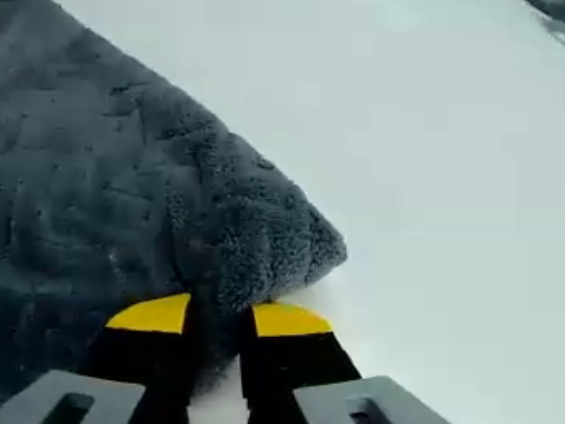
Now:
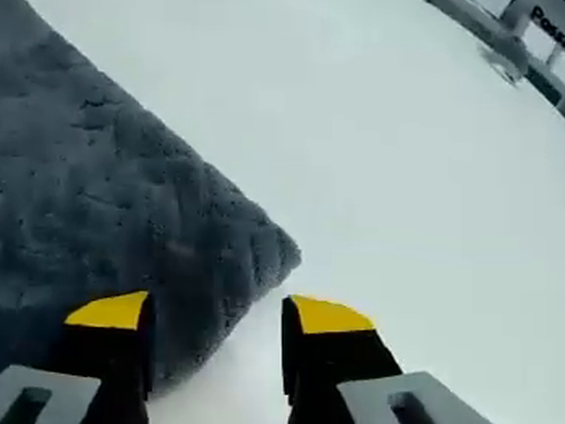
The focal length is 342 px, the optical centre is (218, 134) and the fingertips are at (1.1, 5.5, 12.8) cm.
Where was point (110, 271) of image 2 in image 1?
[141, 268]
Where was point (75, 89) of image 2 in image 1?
[104, 78]
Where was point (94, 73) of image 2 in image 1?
[124, 60]
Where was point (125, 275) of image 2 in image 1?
[156, 273]
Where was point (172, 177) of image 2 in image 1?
[200, 157]
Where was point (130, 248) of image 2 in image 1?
[159, 243]
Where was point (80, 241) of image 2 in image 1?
[105, 236]
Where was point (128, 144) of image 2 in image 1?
[154, 126]
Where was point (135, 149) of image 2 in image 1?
[160, 130]
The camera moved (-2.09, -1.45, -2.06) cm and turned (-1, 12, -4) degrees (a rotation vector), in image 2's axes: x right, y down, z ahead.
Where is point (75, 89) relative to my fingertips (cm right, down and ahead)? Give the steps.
Match in image 1: (104, 78)
Lens distortion: small
Corrected for the turn = (104, 78) rotated by (1, -12, 4) degrees = (22, 55)
Parallax in x = 22 − 75 = -53 px
Pixels from centre = 22 − 218 = -196 px
Depth = (focal length × move right − pixels from centre × move ahead) / parallax = (342 × (-2.09) − (-196) × (-2.06)) / (-53) = (-714.78 − 403.76) / (-53) = -1118.54 / (-53) = 21.1 cm
Right of the camera ≈ -9.5 cm
Down from the camera ≈ -3.0 cm
From the fingertips = (right, down, depth) − fingertips = (-9.5, -3.0, 21.1) − (1.1, 5.5, 12.8) = (-10.6, -8.5, 8.3) cm
If I closed now, would that point be between the fingertips? no
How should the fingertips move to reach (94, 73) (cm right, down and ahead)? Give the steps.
Match in image 1: (124, 60)
Lens distortion: small
Corrected for the turn = (124, 60) rotated by (1, -12, 4) degrees = (47, 38)
Parallax in x = 47 − 94 = -47 px
Pixels from centre = 47 − 218 = -171 px
Depth = (focal length × move right − pixels from centre × move ahead) / parallax = (342 × (-2.09) − (-171) × (-2.06)) / (-47) = (-714.78 − 352.26) / (-47) = -1067.04 / (-47) = 22.7 cm
Right of the camera ≈ -8.8 cm
Down from the camera ≈ -4.3 cm
From the fingertips = (right, down, depth) − fingertips = (-8.8, -4.3, 22.7) − (1.1, 5.5, 12.8) = (-9.9, -9.8, 9.9) cm
If I closed now, would that point be between the fingertips? no
